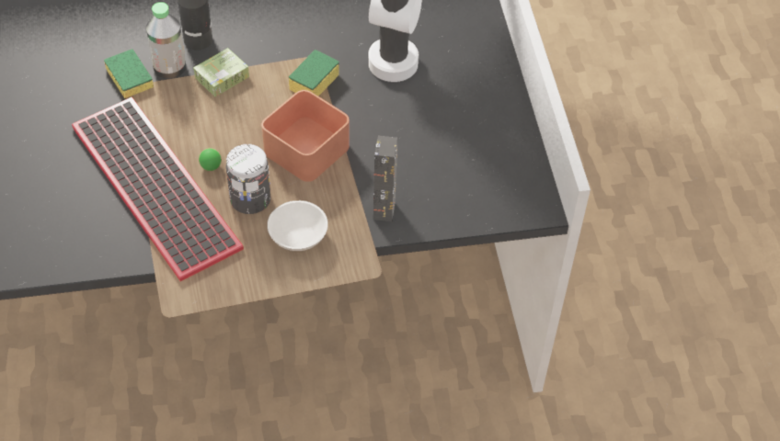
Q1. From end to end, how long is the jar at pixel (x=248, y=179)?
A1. Roughly 0.13m.

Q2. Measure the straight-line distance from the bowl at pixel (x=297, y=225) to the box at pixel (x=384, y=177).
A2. Roughly 0.20m.

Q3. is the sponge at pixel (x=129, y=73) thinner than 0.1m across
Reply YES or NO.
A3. YES.

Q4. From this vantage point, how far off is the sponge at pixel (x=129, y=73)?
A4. Roughly 2.53m.

